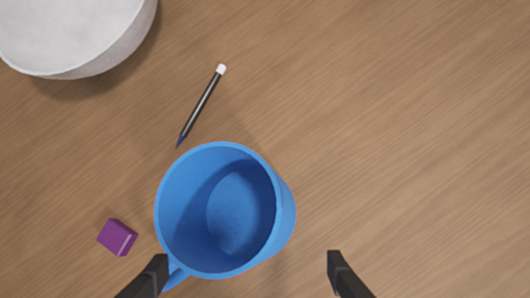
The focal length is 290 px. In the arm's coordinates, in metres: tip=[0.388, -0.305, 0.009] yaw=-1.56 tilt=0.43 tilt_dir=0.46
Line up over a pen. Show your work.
Pen: pixel (200, 103)
Spot straight below the gripper: (262, 256)
Error right in the picture ≈ -0.078 m
Error up in the picture ≈ 0.138 m
Picture right, in the arm's axes = (cos(yaw), sin(yaw)) = (cos(-1.56), sin(-1.56)) = (0.011, -1.000)
Picture up, in the arm's axes = (-sin(yaw), cos(yaw)) = (1.000, 0.011)
Move = error right * picture right + error up * picture up = -0.078 * (0.011, -1.000) + 0.138 * (1.000, 0.011) = (0.137, 0.080) m
Goal = tip + move = (0.388, -0.305) + (0.137, 0.080) = (0.525, -0.225) m
Length of the move = sqrt(0.137^2 + 0.080^2) = 0.159 m
Lined up before the move (within 0.02 m)? 0.159 >= 0.02, so no
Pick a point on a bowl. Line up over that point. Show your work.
Bowl: pixel (71, 35)
Spot straight below the gripper: (262, 256)
Error right in the picture ≈ -0.251 m
Error up in the picture ≈ 0.249 m
Picture right, in the arm's axes = (cos(yaw), sin(yaw)) = (cos(-1.56), sin(-1.56)) = (0.011, -1.000)
Picture up, in the arm's axes = (-sin(yaw), cos(yaw)) = (1.000, 0.011)
Move = error right * picture right + error up * picture up = -0.251 * (0.011, -1.000) + 0.249 * (1.000, 0.011) = (0.246, 0.254) m
Goal = tip + move = (0.388, -0.305) + (0.246, 0.254) = (0.634, -0.051) m
Length of the move = sqrt(0.246^2 + 0.254^2) = 0.354 m
Lined up before the move (within 0.02 m)? 0.354 >= 0.02, so no
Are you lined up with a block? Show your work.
Block: pixel (117, 237)
Spot straight below the gripper: (262, 256)
Error right in the picture ≈ -0.151 m
Error up in the picture ≈ 0.011 m
Picture right, in the arm's axes = (cos(yaw), sin(yaw)) = (cos(-1.56), sin(-1.56)) = (0.011, -1.000)
Picture up, in the arm's axes = (-sin(yaw), cos(yaw)) = (1.000, 0.011)
Move = error right * picture right + error up * picture up = -0.151 * (0.011, -1.000) + 0.011 * (1.000, 0.011) = (0.009, 0.151) m
Goal = tip + move = (0.388, -0.305) + (0.009, 0.151) = (0.397, -0.154) m
Length of the move = sqrt(0.009^2 + 0.151^2) = 0.151 m
Lined up (within 0.02 m)? 0.151 >= 0.02, so no
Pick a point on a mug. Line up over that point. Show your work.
Mug: pixel (221, 212)
Spot straight below the gripper: (262, 256)
Error right in the picture ≈ -0.055 m
Error up in the picture ≈ 0.031 m
Picture right, in the arm's axes = (cos(yaw), sin(yaw)) = (cos(-1.56), sin(-1.56)) = (0.011, -1.000)
Picture up, in the arm's axes = (-sin(yaw), cos(yaw)) = (1.000, 0.011)
Move = error right * picture right + error up * picture up = -0.055 * (0.011, -1.000) + 0.031 * (1.000, 0.011) = (0.030, 0.055) m
Goal = tip + move = (0.388, -0.305) + (0.030, 0.055) = (0.418, -0.250) m
Length of the move = sqrt(0.030^2 + 0.055^2) = 0.063 m
Lined up before the move (within 0.02 m)? 0.063 >= 0.02, so no
